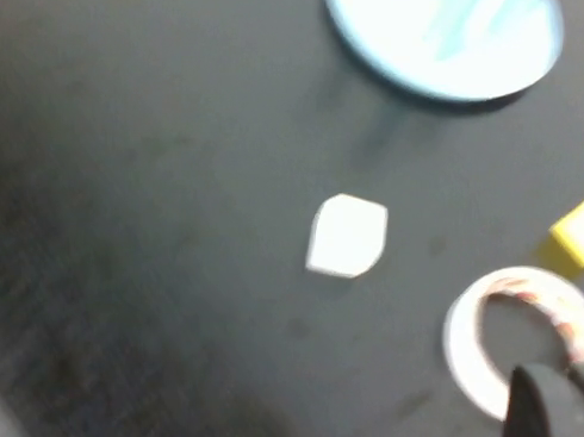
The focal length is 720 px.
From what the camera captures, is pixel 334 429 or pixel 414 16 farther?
pixel 414 16

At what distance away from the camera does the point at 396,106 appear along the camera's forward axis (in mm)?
514

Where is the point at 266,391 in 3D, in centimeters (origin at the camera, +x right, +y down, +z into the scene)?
(-1.4, 9.4, 39.1)

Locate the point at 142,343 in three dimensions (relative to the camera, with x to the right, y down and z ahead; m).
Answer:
(-0.080, 0.067, 0.384)

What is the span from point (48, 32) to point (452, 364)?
328 millimetres

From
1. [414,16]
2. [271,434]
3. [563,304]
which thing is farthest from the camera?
[414,16]

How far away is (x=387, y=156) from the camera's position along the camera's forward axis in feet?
1.611

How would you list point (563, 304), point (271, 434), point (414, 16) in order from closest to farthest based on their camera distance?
point (271, 434)
point (563, 304)
point (414, 16)

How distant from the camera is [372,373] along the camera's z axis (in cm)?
41.3

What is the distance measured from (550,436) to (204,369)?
310 millimetres

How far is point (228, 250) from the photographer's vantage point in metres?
0.425

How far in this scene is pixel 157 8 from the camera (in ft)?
1.634

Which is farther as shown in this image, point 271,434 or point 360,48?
point 360,48

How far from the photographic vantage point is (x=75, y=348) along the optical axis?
37.3cm

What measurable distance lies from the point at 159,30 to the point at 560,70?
0.312 m

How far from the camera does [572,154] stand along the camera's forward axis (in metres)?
0.537

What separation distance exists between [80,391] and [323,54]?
0.289 metres

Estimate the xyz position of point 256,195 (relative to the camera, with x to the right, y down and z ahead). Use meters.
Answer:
(-0.022, -0.014, 0.449)

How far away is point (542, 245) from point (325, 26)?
0.715 feet

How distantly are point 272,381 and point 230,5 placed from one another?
0.900 feet

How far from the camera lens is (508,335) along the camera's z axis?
0.450 meters

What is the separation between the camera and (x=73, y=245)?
0.401m

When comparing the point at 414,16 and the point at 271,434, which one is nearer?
the point at 271,434
